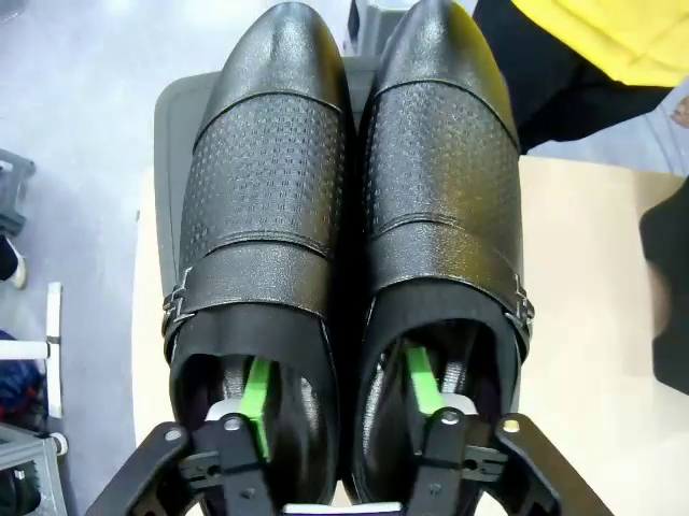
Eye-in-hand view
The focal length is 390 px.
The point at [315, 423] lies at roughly 4in from the camera.
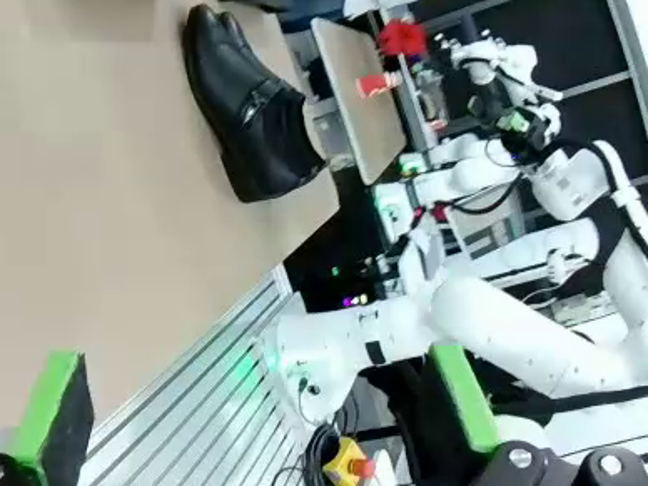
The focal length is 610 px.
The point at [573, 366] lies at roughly 36in from the camera.
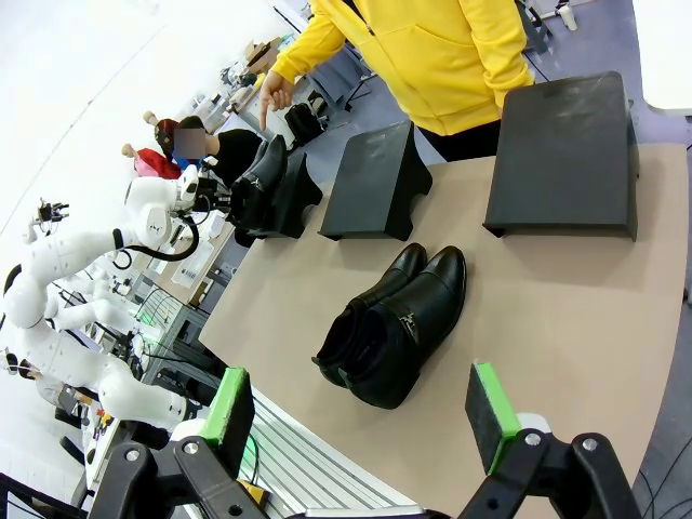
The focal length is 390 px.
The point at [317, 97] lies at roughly 160in from the camera.
